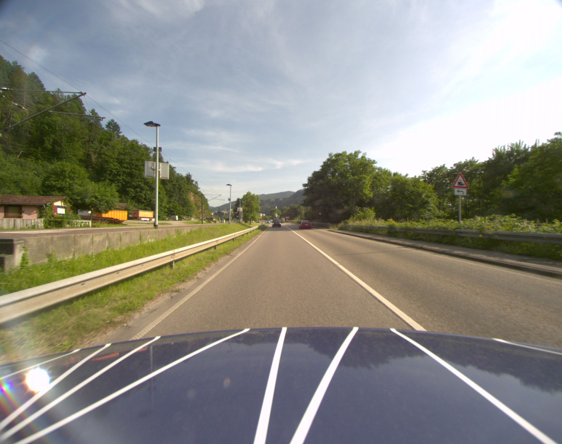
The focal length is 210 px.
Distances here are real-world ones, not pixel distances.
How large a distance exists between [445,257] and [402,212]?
107ft

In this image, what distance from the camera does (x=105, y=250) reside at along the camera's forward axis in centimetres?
604

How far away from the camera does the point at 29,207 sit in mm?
19209

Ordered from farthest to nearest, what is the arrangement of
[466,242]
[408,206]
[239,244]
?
[408,206] > [239,244] > [466,242]

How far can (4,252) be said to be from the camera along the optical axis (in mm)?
3880

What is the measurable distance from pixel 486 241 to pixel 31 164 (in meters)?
115

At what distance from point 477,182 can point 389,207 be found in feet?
137

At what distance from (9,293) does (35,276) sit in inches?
34.2

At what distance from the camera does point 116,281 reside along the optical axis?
3935 mm

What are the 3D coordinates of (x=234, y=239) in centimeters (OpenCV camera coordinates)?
(-332, 127, 1536)

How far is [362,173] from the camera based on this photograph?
119 ft

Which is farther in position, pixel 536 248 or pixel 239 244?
pixel 239 244

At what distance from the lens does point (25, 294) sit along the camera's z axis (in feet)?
11.9

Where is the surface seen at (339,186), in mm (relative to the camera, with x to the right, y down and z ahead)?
(9815, -5859, 34691)

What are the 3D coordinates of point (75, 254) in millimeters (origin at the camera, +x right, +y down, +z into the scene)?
(-4931, 780, 5166)

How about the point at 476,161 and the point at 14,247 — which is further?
the point at 476,161

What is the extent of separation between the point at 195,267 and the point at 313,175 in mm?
36059

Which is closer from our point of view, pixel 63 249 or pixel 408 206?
pixel 63 249

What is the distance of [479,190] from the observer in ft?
160

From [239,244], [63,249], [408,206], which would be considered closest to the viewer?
[63,249]

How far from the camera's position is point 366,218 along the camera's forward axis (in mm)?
25916

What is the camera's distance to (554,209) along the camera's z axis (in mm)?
21942

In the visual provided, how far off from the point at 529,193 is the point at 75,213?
166 ft
